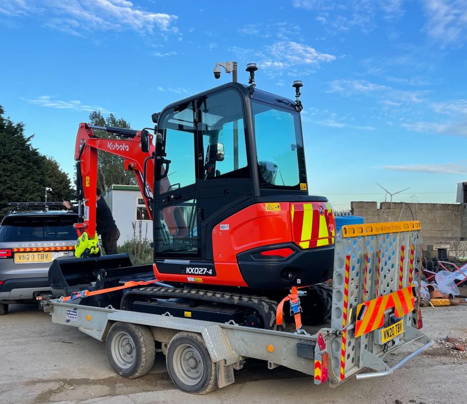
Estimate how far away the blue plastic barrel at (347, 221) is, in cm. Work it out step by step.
Endpoints: (335, 225), (363, 221)
Physical span ≈ 37.8 cm
Span in pixels = √((363 − 335)² + (225 − 221)²) = 28 px
Focal length ≈ 430 px
Distance from the camera = focal length × physical span ÷ span in pixels = 430 × 37.8 ÷ 28 = 580.5 cm
